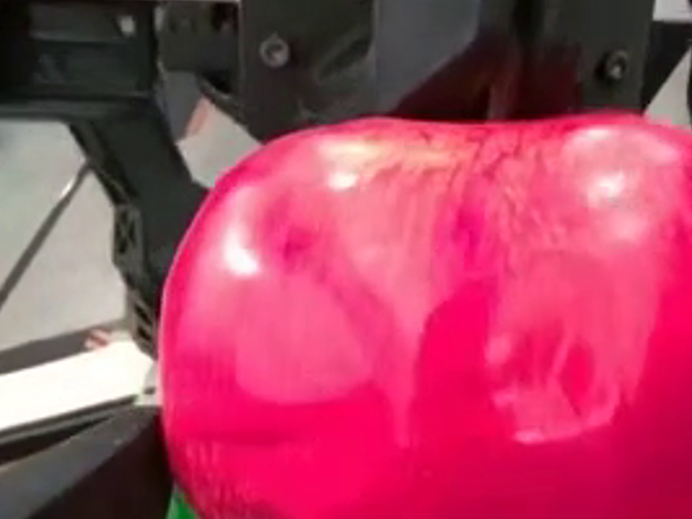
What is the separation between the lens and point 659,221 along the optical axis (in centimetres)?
7.7

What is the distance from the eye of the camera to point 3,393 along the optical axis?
0.728 meters

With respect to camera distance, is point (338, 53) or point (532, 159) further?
point (338, 53)

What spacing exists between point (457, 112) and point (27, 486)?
0.066m

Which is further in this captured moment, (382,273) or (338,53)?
(338,53)

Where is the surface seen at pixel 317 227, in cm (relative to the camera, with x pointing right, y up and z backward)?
(-0.3, 0.3, -8.3)

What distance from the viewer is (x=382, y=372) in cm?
7.8

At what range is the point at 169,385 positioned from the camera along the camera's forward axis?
3.75 inches

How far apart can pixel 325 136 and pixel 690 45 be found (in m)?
0.119

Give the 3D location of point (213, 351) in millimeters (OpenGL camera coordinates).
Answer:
(-13, -10, -87)

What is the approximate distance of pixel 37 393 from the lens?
70.7 cm

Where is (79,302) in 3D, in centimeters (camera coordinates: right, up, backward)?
(-89.2, -14.8, -289.1)

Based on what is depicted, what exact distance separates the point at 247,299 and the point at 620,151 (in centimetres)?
4.0

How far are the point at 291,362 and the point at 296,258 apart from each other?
0.010 metres

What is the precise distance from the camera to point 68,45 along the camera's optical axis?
0.579ft

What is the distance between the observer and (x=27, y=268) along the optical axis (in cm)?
328.0

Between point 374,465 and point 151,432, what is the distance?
3.3 cm

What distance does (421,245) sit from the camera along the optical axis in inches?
3.10

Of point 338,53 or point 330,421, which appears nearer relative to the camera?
point 330,421

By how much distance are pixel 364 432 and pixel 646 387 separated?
0.088 feet

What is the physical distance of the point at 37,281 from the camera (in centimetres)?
314.8
